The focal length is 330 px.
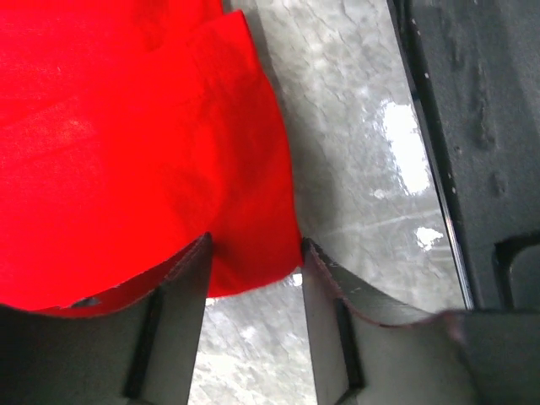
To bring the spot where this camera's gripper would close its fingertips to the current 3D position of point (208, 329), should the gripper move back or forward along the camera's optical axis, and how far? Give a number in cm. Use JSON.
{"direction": "forward", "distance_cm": 2.5}

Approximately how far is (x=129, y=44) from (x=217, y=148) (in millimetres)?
54

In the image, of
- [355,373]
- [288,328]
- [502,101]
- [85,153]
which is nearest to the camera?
[355,373]

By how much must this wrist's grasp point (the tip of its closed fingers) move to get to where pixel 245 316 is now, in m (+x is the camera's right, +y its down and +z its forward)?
(-0.006, 0.040, 0.019)

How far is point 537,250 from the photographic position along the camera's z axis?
0.129m

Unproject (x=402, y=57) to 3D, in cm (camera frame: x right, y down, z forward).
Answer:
(5.1, -5.7, 12.6)

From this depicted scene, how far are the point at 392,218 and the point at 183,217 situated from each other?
92 mm

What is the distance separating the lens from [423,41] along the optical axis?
0.402 feet

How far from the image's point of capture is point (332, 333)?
0.077 meters

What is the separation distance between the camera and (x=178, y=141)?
0.454 feet

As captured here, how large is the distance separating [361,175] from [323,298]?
0.225 feet

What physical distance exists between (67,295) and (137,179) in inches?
2.93

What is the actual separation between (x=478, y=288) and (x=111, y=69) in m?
0.182

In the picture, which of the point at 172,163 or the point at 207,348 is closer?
the point at 172,163

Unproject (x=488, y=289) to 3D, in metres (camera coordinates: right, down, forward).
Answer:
(0.096, 0.037, 0.143)

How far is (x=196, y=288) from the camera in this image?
0.118 meters

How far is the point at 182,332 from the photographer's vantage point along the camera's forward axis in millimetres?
102

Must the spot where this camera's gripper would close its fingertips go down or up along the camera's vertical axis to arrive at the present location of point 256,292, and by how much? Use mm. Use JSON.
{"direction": "down", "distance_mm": 26}

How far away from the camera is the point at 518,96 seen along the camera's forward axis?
121mm

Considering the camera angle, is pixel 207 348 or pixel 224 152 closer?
pixel 224 152

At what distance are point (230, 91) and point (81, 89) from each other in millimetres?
65

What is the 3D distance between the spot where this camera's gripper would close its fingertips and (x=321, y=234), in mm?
30

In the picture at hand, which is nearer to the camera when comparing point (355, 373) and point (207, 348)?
point (355, 373)

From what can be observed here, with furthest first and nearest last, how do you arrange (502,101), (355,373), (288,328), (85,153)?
(288,328)
(85,153)
(502,101)
(355,373)

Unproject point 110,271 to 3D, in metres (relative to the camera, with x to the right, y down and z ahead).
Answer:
(-0.076, 0.032, 0.157)

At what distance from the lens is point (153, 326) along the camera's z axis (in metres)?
0.078

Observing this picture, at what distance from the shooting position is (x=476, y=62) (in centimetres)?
12.1
